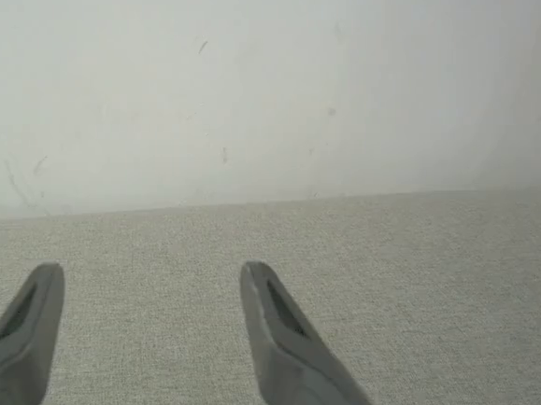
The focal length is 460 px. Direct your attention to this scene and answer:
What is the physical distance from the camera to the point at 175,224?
1.319ft

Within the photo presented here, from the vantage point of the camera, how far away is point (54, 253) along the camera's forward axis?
1.139 feet

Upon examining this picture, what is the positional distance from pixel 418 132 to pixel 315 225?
0.871ft

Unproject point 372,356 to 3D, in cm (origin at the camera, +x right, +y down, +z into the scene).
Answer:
(5.7, 8.8, 28.1)

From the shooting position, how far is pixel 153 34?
1.548ft

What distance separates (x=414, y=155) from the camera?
63.2 cm

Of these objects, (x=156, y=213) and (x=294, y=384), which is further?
(x=156, y=213)

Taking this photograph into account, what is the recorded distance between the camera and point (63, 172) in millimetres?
529

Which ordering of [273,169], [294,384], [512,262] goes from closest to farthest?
[294,384] < [512,262] < [273,169]

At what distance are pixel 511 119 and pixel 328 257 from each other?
39.1 centimetres

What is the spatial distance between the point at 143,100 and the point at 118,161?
0.275 ft

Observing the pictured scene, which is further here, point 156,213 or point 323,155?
point 323,155

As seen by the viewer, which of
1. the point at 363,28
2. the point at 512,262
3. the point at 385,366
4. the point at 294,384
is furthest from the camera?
the point at 363,28

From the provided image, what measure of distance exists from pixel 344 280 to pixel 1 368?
292mm

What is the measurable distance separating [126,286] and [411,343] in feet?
0.606

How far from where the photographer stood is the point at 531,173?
690 millimetres

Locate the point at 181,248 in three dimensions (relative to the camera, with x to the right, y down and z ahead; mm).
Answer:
(-70, 37, 363)

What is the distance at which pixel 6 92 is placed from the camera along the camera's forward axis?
1.517ft

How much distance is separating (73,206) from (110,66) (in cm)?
18.8

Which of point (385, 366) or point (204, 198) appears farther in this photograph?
point (204, 198)

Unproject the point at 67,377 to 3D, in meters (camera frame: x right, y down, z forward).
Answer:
(-0.112, 0.099, 0.240)

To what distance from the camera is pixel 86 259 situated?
0.342m

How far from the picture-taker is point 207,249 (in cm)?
36.6
